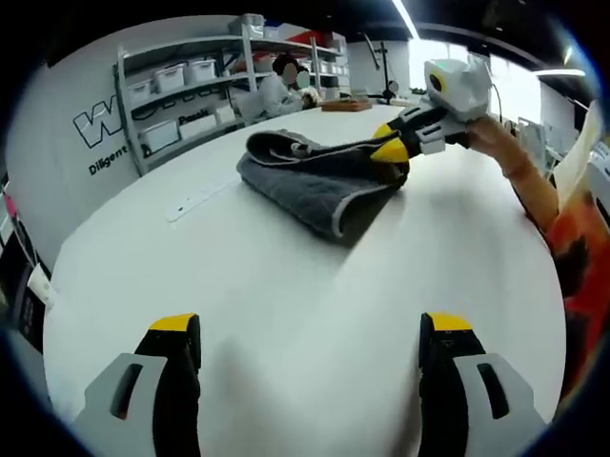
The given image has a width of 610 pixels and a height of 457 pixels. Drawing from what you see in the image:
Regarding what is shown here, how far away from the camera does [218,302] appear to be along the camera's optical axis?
0.533 feet

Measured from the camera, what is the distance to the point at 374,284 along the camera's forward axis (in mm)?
163

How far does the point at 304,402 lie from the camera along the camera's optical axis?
0.308ft

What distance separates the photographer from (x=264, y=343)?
13.1 cm

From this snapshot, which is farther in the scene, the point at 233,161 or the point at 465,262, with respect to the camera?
the point at 233,161

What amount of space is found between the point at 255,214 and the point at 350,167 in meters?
0.141

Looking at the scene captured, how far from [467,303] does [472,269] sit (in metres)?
0.043

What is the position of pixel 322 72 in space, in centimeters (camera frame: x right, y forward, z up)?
(25.4, 293.2, 289.4)

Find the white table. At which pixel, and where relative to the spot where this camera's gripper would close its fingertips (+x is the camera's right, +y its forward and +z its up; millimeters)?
(286,286), offset (-17, 48, 0)

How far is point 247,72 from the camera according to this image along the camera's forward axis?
5.870 feet

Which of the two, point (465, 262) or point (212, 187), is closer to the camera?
point (465, 262)

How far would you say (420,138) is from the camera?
0.199 meters

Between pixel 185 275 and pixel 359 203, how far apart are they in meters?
0.235

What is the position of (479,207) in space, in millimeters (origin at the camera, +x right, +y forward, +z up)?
(264, 228, 33)

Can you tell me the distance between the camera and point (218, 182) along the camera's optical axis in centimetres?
38.0

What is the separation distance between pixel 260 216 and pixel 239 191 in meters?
0.098

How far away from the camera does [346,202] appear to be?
183 millimetres
